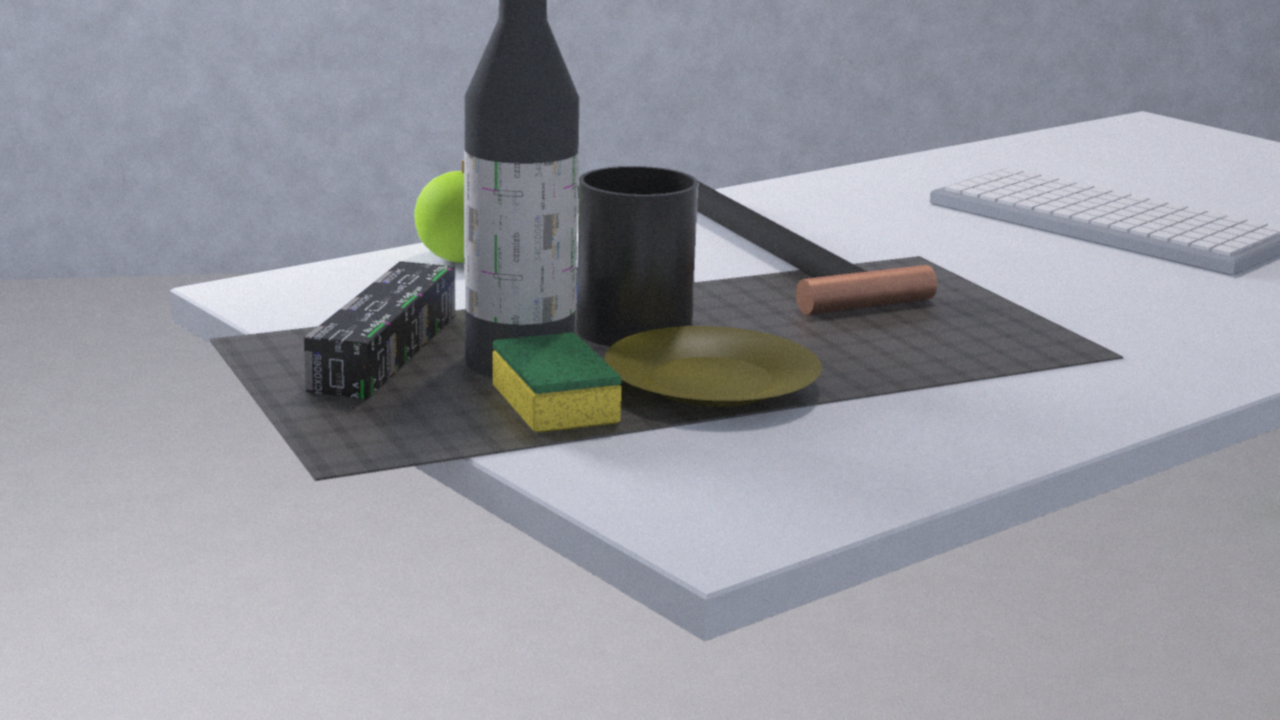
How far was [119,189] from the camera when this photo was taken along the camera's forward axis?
4.06m

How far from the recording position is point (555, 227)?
123.9 centimetres

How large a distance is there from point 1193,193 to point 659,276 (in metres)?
0.72

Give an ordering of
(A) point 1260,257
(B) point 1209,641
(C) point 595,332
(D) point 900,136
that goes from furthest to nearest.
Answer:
(D) point 900,136 > (B) point 1209,641 > (A) point 1260,257 > (C) point 595,332

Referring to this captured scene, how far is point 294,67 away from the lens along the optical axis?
13.264 ft

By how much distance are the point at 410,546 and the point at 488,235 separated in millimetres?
1715

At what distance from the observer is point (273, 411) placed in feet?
3.94

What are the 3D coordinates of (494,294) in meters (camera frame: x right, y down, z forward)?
(-0.097, -0.044, 1.249)

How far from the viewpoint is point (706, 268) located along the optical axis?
1.53 m

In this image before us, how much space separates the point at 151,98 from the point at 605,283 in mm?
2916

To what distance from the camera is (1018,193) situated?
1.72m

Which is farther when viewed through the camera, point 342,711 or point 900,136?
point 900,136

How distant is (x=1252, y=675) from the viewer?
2589mm

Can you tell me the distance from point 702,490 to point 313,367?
11.25 inches

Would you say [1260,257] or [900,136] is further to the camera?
[900,136]

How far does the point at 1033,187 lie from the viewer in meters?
1.75

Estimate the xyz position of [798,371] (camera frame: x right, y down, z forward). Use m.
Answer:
(0.107, 0.008, 1.265)

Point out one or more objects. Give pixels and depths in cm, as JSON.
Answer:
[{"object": "sponge", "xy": [556, 382], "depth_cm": 117.3}, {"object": "box", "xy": [379, 330], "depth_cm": 123.5}]
